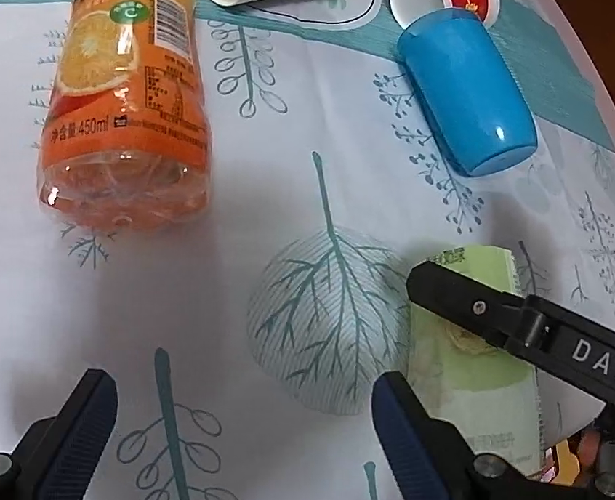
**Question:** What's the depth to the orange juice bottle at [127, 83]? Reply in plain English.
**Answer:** Somewhere near 0.128 meters.

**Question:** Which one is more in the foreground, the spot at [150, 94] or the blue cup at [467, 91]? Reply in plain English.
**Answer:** The spot at [150, 94], I think.

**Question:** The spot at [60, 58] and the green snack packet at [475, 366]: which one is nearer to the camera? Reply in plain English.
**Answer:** The spot at [60, 58] is the nearer one.

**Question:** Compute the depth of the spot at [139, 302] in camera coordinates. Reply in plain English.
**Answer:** 0.170 meters from the camera.

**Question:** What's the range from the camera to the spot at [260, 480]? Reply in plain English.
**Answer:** 0.169 meters, roughly.

